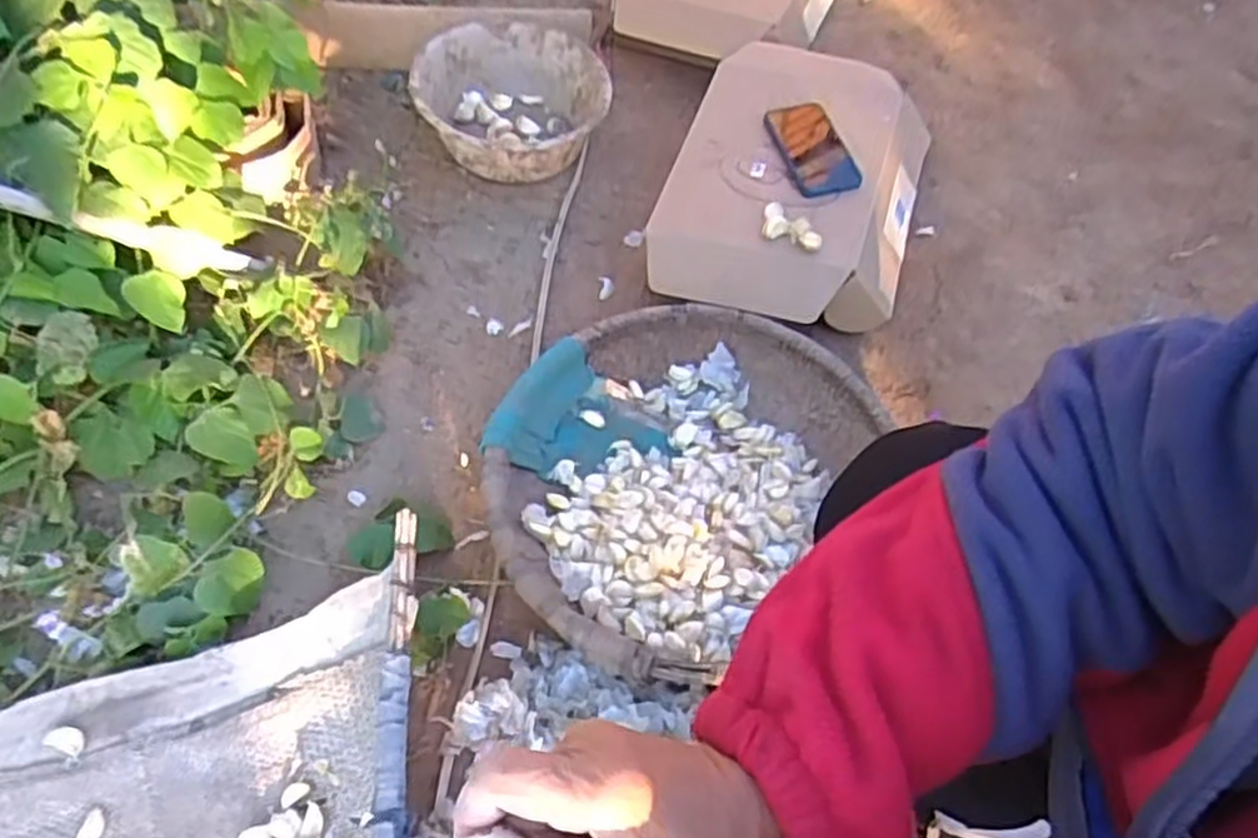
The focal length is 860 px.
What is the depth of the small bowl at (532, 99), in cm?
117.0
